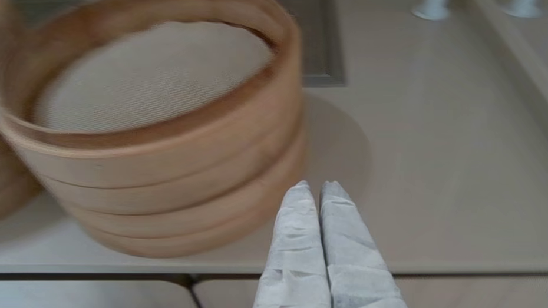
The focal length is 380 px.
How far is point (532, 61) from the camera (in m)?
0.473
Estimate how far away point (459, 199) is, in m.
0.380
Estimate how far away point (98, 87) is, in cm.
37.5
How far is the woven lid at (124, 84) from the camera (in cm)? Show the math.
Actual size ~ 23.4 cm
Opposite edges: (35, 117), (258, 37)
Size in pixels = sqrt((258 - 35)**2 + (117 - 37)**2) = 237 px
Distance from the camera = focal length * actual size / size in pixels = 380 * 23.4 / 237 = 37.5 cm
